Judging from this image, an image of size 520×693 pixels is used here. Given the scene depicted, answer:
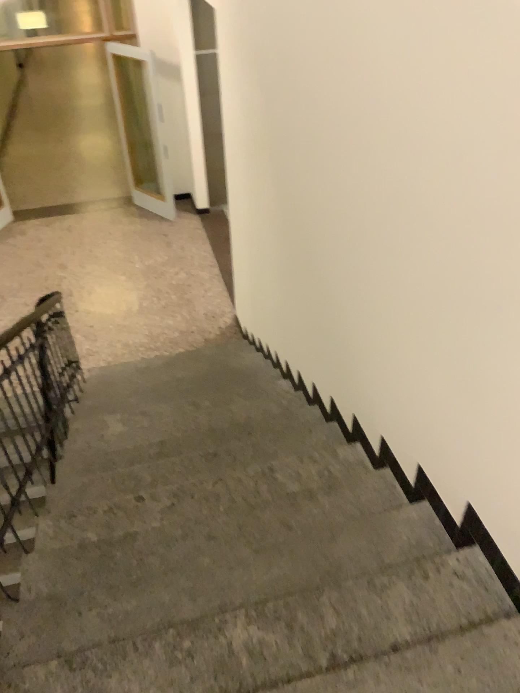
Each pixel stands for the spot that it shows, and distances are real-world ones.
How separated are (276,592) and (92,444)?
6.21ft

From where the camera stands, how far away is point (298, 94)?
2883mm

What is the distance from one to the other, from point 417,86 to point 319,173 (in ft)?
3.54

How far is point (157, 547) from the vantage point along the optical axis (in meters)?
2.25

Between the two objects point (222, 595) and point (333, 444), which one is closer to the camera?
point (222, 595)

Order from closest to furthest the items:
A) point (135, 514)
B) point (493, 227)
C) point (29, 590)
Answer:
point (493, 227) < point (29, 590) < point (135, 514)

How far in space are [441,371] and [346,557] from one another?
74cm

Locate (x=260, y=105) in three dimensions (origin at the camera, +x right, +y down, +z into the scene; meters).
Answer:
(0.01, -1.53, 3.80)

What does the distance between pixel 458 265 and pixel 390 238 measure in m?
0.48

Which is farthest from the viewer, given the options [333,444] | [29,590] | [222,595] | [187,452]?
[187,452]

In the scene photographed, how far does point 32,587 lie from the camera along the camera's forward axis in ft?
7.00

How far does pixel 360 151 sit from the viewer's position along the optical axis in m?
2.30

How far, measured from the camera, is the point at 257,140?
398 cm

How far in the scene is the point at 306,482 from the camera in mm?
2615

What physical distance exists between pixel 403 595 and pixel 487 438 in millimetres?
551

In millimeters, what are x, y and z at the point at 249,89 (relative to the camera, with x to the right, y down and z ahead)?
(-63, -1633, 3783)

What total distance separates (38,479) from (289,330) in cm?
186

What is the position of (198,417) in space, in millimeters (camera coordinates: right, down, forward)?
(-388, 494, 3674)

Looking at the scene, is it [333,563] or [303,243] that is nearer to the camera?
[333,563]

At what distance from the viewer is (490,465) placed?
68.9 inches

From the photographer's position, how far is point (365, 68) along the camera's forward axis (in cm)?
207

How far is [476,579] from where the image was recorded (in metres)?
1.81
